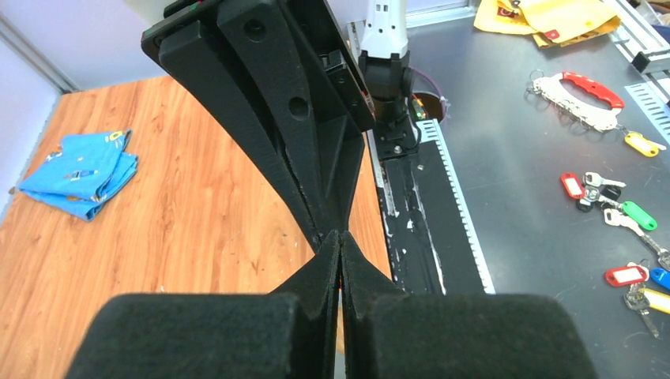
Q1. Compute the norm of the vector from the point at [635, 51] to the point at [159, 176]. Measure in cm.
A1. Roughly 93.5 cm.

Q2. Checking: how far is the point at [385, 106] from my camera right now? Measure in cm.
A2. Roughly 57.8 cm.

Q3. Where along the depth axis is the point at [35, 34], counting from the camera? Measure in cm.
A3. Roughly 74.6 cm.

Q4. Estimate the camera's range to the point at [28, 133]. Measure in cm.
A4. Roughly 74.7 cm.

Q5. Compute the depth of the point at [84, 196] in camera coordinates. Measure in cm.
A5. Roughly 61.5 cm.

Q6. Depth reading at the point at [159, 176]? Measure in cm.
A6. Roughly 64.5 cm.

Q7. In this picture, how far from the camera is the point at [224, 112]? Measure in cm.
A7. Roughly 14.0 cm.

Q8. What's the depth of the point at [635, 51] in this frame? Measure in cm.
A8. Roughly 64.0 cm.

